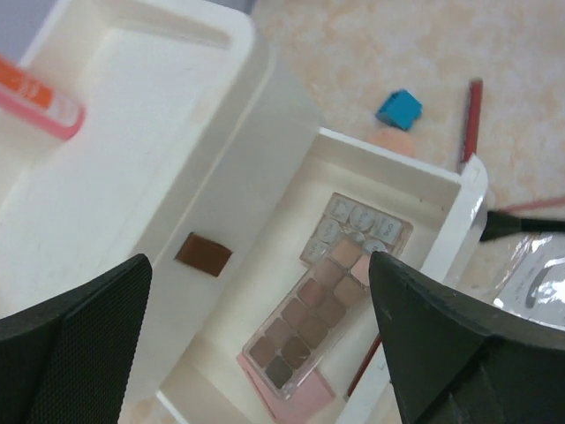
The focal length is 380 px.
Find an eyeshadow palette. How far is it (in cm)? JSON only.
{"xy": [309, 321], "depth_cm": 29.6}
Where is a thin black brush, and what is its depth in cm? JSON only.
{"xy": [504, 225], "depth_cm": 32.9}
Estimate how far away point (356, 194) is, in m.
0.324
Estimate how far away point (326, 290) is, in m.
0.298
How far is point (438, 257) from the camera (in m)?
0.222
